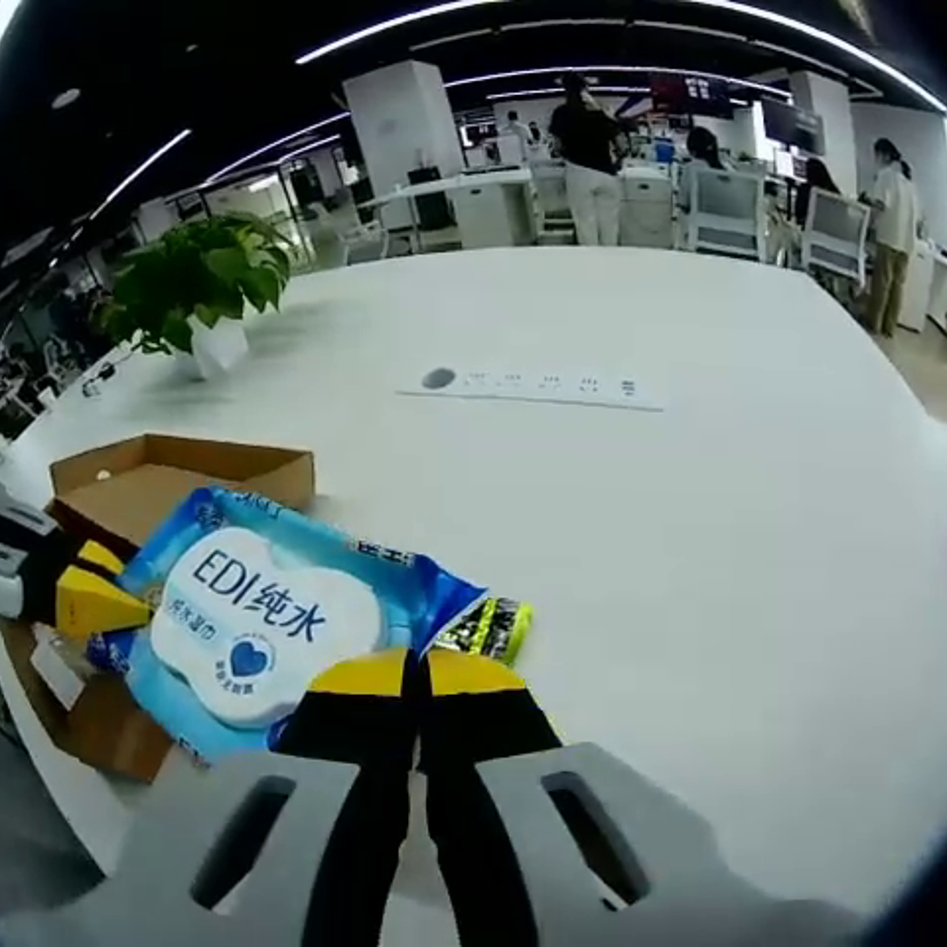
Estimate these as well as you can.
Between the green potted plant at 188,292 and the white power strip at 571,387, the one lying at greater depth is the green potted plant.
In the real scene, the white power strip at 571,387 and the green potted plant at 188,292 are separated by 0.57 m, point to point.
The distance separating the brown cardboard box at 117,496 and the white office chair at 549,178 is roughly 2.98 m.
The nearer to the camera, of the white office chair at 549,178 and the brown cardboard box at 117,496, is the brown cardboard box.
